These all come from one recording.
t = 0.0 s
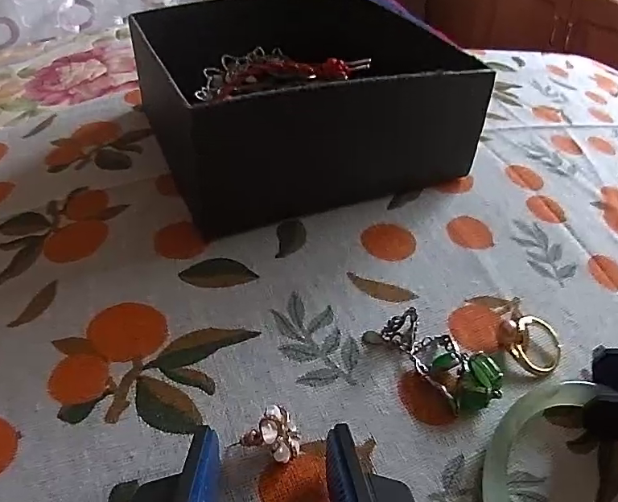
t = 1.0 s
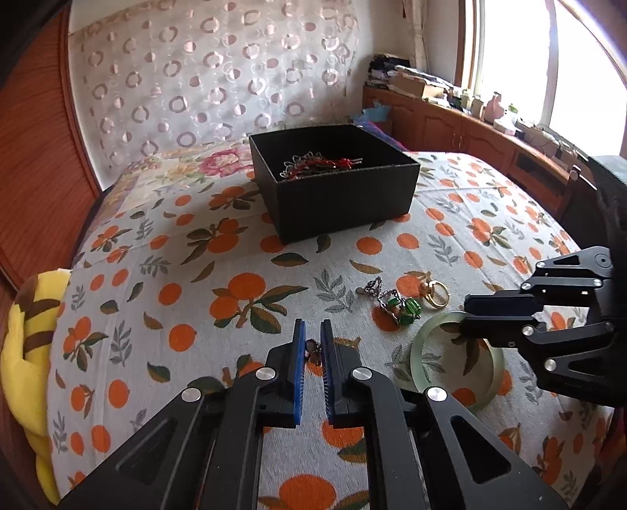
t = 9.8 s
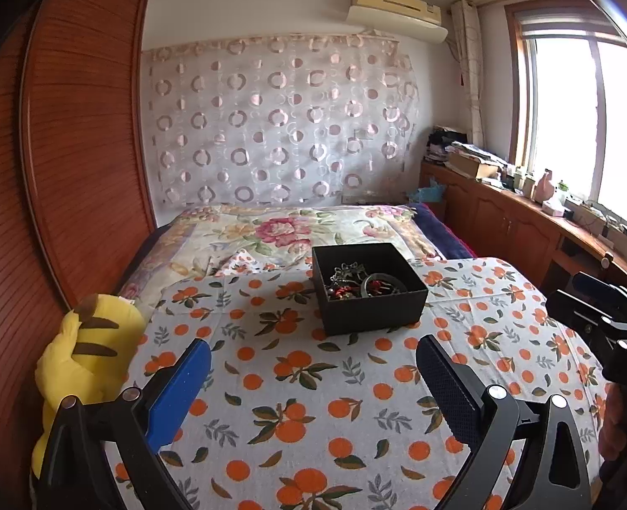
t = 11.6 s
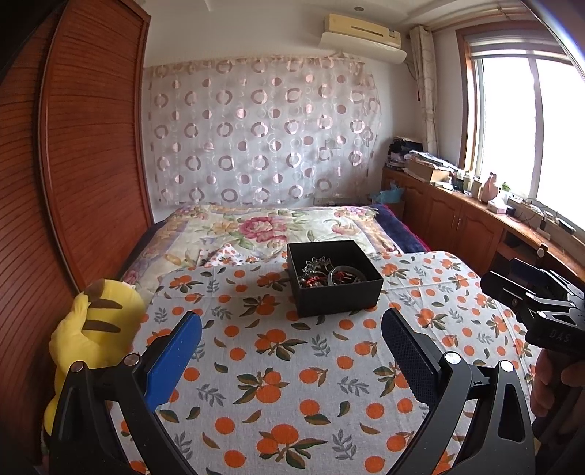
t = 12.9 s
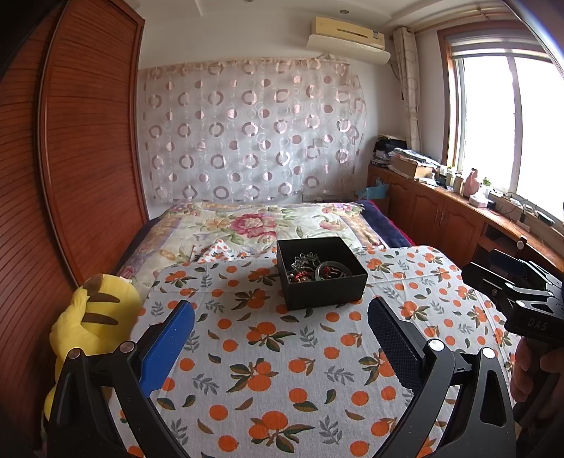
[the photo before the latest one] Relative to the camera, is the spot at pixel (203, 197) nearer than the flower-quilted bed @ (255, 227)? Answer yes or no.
no

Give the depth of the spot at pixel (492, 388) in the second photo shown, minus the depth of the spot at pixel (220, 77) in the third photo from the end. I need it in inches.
-58.4 inches

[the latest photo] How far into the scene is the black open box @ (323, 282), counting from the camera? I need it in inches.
12.0 inches

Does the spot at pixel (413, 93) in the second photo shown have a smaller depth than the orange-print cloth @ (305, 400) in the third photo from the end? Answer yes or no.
no

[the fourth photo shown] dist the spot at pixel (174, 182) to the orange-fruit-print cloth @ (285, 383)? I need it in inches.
87.7 inches

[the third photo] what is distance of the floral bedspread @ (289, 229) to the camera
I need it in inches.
48.8 inches

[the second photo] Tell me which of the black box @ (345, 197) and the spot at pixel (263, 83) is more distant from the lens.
the spot at pixel (263, 83)

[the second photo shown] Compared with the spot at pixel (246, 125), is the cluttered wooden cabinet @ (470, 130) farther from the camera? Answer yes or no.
no

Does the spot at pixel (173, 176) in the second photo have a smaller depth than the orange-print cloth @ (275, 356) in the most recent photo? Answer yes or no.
no

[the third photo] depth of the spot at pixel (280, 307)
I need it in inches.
13.8 inches

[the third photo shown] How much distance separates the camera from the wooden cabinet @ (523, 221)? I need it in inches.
43.9 inches

